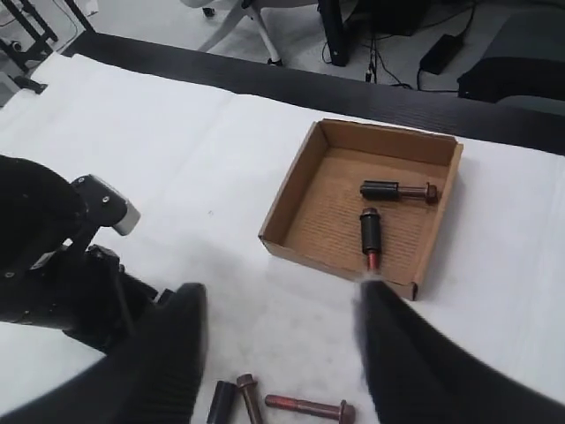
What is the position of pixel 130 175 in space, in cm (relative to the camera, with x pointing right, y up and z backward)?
(-20.1, 2.3, -56.6)

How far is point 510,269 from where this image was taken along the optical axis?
0.38 metres

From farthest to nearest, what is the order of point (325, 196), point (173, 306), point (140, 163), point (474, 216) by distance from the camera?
point (140, 163), point (325, 196), point (474, 216), point (173, 306)

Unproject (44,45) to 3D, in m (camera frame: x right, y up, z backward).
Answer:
(-1.163, 0.715, -2.117)

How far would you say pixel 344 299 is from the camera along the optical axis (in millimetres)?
402

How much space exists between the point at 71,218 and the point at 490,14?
1731mm

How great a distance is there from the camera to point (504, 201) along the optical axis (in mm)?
418

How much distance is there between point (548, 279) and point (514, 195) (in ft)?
0.28

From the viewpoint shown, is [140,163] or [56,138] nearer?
[140,163]

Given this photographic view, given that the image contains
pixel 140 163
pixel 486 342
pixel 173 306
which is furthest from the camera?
pixel 140 163

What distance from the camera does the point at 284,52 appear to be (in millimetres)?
1854

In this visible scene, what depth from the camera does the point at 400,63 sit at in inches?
62.89

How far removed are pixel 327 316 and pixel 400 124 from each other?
0.788ft

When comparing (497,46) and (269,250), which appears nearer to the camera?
(269,250)

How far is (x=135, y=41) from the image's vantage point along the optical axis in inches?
29.51

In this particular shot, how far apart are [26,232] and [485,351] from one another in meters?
0.35

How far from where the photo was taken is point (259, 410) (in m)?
0.37

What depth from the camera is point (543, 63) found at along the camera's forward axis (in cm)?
86.1

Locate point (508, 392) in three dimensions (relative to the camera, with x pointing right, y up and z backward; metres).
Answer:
(0.035, -0.031, -0.068)

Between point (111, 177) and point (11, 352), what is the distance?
22.8 cm

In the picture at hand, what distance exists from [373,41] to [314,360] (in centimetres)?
152.5

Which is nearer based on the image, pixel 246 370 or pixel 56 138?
pixel 246 370

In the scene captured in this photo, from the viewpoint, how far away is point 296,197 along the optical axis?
1.521 feet
